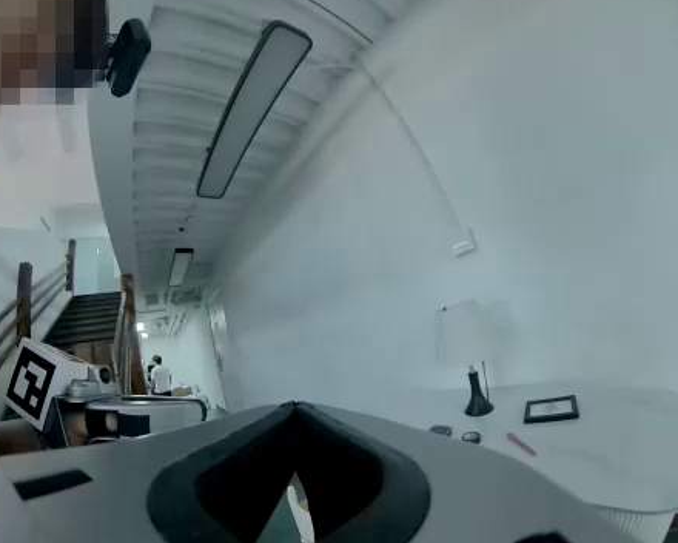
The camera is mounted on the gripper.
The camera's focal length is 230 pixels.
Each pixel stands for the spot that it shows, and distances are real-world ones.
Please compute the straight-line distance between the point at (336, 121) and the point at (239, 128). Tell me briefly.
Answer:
roughly 0.62 m
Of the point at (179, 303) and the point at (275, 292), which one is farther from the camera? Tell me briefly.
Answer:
The point at (179, 303), by depth.
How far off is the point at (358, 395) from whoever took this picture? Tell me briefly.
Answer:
About 1.30 m.
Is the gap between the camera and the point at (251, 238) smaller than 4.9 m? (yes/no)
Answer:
yes
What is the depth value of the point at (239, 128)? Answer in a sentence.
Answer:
That's 1.06 m.
